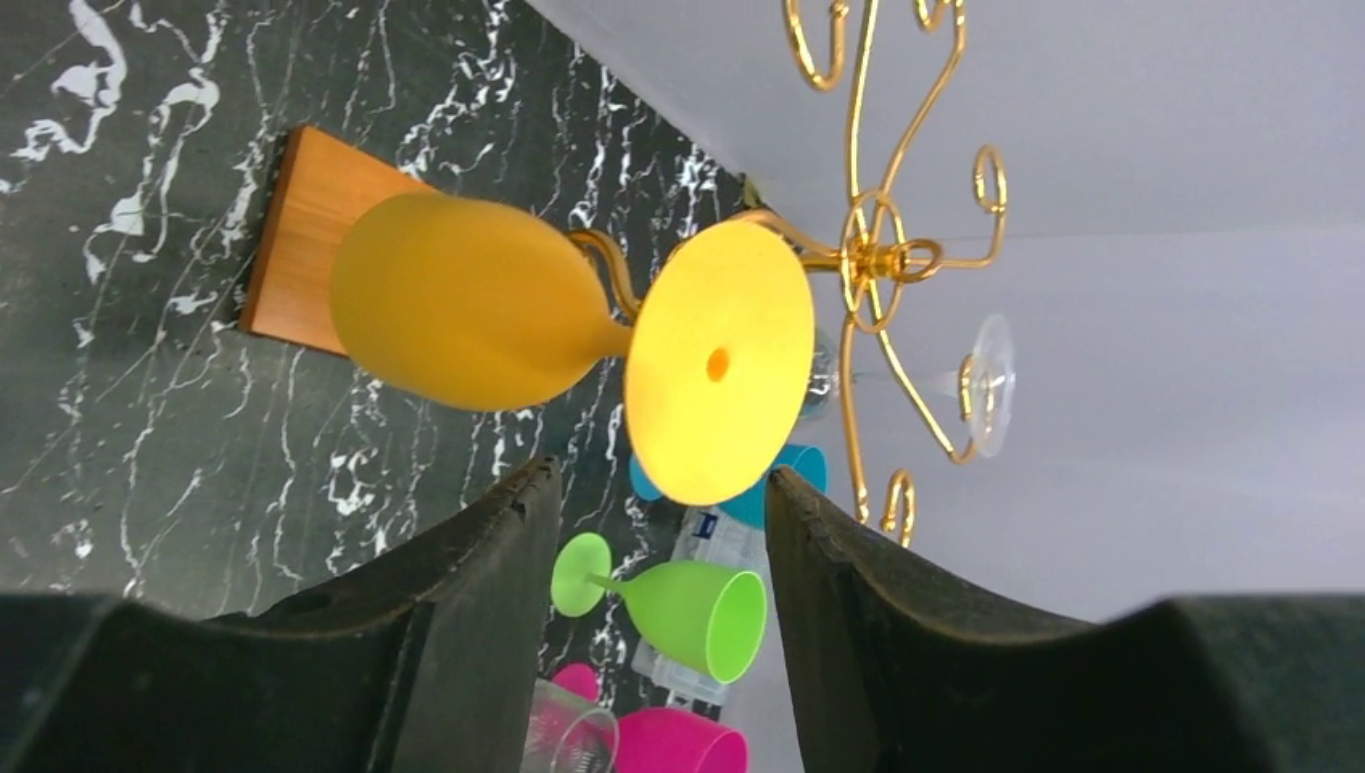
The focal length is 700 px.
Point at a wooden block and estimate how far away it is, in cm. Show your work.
Location: (338, 181)
Edges: (274, 337), (366, 154)
Apparent span = √((366 − 274)² + (337 − 154)²) = 205 px
Actual span ≈ 12.2 cm
Depth = focal length × actual span / apparent span = 700 × 12.2 / 205 = 41.7 cm
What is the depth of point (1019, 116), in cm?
57.5
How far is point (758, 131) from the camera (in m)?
0.673
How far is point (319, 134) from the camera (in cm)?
39.4
